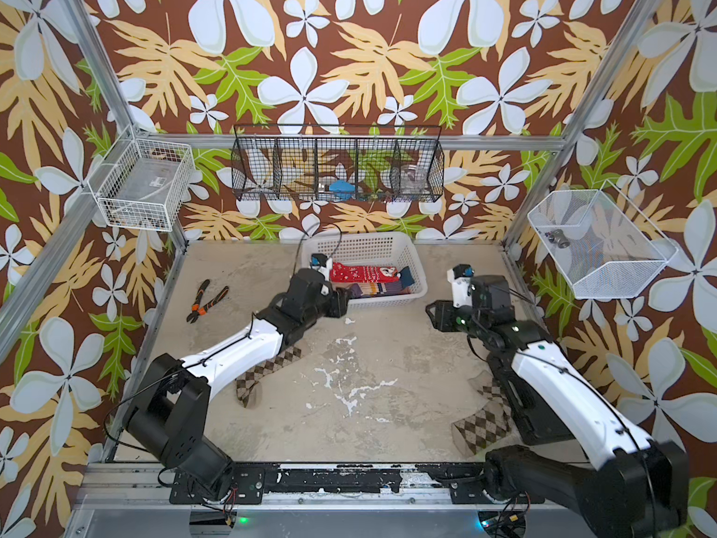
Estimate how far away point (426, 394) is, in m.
0.890
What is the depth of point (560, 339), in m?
0.996
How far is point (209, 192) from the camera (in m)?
1.105
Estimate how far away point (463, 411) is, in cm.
86.3
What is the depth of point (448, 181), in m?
1.065
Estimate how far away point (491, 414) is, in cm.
85.3
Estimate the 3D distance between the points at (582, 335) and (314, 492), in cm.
79.0
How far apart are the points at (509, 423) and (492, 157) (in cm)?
73.1
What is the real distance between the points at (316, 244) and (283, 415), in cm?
51.3
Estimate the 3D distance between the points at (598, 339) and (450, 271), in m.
0.443
